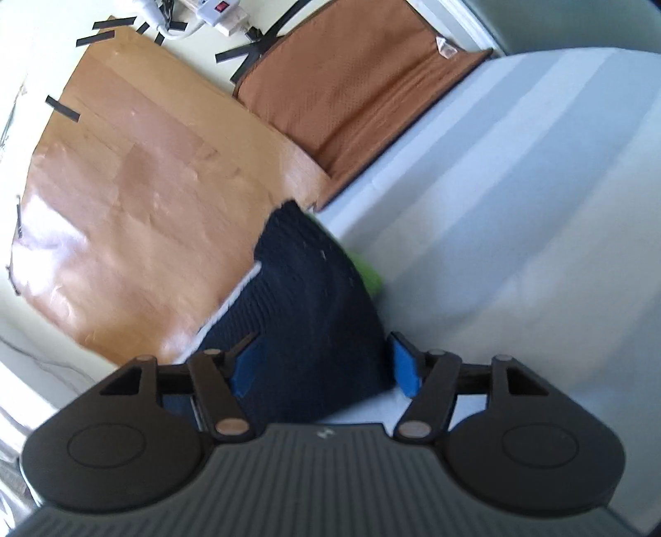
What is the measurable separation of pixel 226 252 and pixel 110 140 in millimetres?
307

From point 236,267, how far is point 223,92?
31.7 cm

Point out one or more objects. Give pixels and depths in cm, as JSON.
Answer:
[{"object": "brown perforated mat", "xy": [372, 83], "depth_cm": 46.4}]

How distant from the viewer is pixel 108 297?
1.697 ft

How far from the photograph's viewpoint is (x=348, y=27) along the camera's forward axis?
414mm

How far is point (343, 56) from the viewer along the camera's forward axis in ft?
1.427

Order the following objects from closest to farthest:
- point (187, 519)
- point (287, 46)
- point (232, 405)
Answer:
1. point (187, 519)
2. point (232, 405)
3. point (287, 46)

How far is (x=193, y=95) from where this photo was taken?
409 mm

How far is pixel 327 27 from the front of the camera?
406 mm

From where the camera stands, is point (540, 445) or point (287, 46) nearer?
point (540, 445)

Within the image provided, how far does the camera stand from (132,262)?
505 millimetres

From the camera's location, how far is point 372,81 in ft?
1.521

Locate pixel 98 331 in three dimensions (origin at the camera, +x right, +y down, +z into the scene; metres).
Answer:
(-0.517, 0.125, 0.540)

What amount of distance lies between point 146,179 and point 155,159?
0.131 feet

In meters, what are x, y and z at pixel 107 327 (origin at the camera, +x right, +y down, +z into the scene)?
(-0.488, 0.115, 0.543)

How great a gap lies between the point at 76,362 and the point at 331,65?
0.935 meters

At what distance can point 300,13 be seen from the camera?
1.295 ft

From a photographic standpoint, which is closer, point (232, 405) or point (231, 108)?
point (232, 405)
